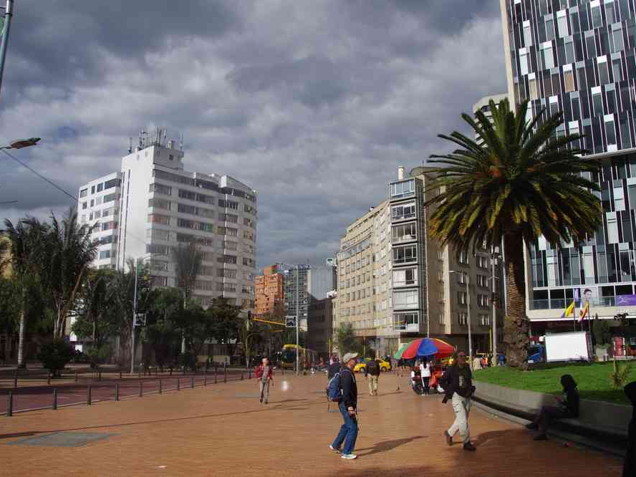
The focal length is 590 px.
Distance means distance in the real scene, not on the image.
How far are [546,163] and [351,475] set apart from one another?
19736 mm

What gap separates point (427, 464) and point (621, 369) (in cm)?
1298

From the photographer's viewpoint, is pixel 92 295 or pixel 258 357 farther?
pixel 258 357

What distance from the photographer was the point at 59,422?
595 inches

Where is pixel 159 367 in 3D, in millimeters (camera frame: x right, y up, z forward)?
(-14930, -12098, 55166)

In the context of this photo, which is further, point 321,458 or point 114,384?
point 114,384

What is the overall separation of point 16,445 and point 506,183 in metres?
19.5

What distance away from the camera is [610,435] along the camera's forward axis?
9.18 meters

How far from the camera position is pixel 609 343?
4858cm

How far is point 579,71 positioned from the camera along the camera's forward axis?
192ft

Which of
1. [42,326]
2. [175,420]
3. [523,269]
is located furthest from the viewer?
[42,326]

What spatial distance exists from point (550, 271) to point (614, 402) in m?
51.3

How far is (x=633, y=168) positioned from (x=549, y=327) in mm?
17464

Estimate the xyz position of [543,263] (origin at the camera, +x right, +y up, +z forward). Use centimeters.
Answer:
(2305, -253, 5995)

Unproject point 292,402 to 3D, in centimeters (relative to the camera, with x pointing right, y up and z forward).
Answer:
(-99, -636, 2277)

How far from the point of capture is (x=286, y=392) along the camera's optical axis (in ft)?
93.5

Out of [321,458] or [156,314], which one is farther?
[156,314]

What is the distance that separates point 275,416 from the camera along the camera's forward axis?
56.2 feet

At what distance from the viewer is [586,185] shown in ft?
81.7

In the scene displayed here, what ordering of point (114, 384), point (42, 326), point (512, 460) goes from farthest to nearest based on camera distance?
point (42, 326) → point (114, 384) → point (512, 460)

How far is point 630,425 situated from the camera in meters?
3.44

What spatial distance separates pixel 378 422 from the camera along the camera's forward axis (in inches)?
592

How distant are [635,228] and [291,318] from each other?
34438 millimetres
